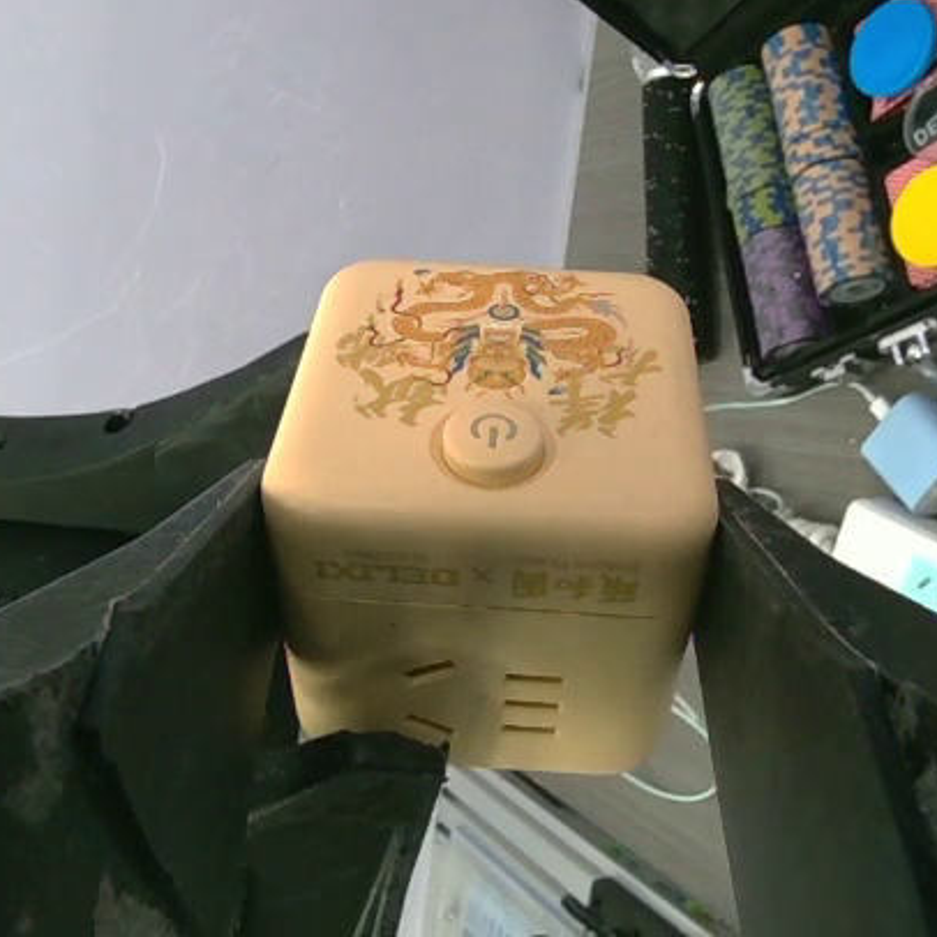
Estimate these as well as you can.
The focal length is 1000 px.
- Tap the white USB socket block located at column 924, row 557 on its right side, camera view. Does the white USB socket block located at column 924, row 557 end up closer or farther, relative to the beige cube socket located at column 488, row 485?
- closer
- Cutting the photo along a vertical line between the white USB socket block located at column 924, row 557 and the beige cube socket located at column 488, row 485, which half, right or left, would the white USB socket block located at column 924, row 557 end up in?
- right
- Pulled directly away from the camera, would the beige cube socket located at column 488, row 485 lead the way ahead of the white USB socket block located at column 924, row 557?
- no
